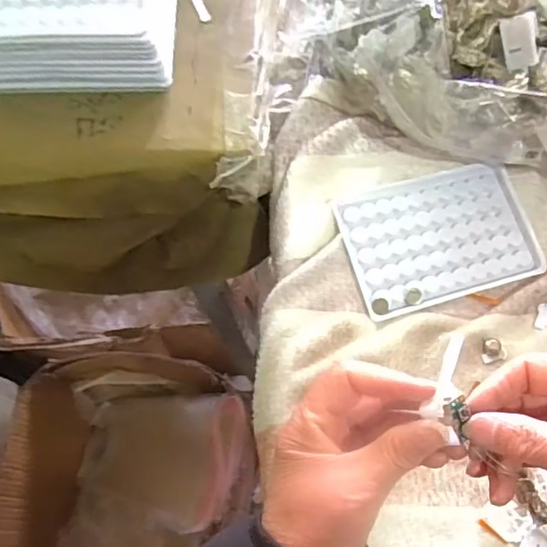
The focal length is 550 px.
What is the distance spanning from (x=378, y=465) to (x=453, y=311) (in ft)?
0.512

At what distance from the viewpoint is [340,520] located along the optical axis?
0.221 metres

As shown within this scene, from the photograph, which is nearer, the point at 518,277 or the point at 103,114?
the point at 518,277

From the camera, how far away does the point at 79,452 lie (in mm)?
966

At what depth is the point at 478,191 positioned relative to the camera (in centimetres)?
39.4

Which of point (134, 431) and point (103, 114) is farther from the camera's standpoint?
point (134, 431)

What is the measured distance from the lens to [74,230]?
497 millimetres

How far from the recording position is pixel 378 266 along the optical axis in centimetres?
37.5

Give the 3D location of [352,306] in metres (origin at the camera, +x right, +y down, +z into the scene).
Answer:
(0.054, 0.023, 0.367)

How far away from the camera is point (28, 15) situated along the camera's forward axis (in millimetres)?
397

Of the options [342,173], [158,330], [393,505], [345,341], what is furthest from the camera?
[158,330]

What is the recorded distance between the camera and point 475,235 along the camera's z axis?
1.247 feet

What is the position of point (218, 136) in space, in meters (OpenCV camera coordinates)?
(-0.031, -0.084, 0.398)

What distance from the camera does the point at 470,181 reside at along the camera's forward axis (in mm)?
398

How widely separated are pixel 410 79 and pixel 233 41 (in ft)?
0.436

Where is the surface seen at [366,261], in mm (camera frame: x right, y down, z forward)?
(65, -7, 378)

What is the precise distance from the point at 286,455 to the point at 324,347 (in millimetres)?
119

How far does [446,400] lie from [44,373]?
2.434 ft

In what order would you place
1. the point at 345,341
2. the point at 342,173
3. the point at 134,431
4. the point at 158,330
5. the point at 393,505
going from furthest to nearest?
the point at 134,431
the point at 158,330
the point at 342,173
the point at 345,341
the point at 393,505

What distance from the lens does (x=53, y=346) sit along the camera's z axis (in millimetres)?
901

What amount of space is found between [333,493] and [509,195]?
0.265 metres

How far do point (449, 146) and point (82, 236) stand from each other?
0.301m
